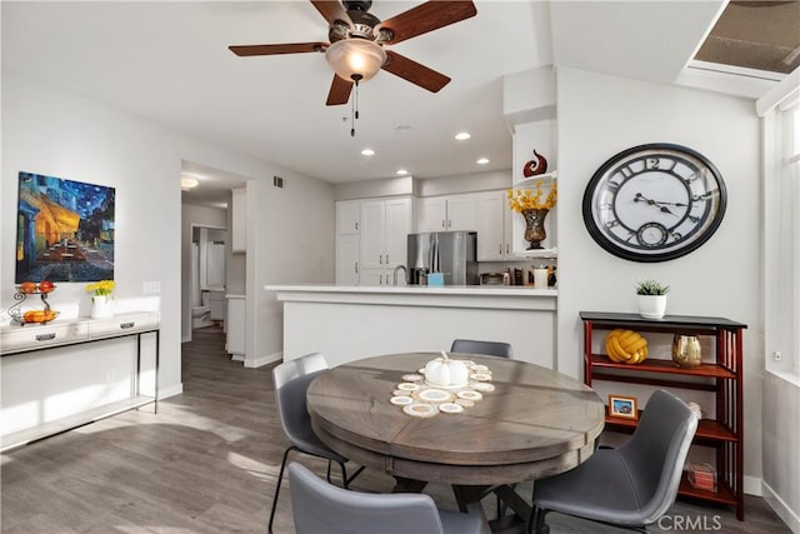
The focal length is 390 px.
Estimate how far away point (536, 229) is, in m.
2.88
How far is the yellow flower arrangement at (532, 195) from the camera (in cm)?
287.3
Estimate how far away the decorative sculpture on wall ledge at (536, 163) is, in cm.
288.7
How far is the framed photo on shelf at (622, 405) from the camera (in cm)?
220.9
